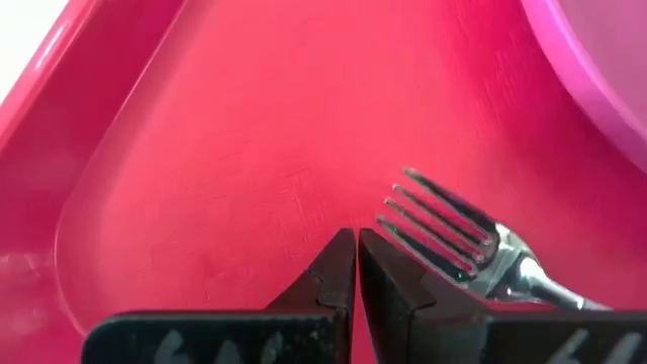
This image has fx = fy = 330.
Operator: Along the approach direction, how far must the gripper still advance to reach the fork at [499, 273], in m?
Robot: Estimated 0.012 metres.
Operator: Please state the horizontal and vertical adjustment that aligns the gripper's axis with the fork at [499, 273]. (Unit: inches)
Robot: It's 2.3 inches to the right and 0.8 inches down.
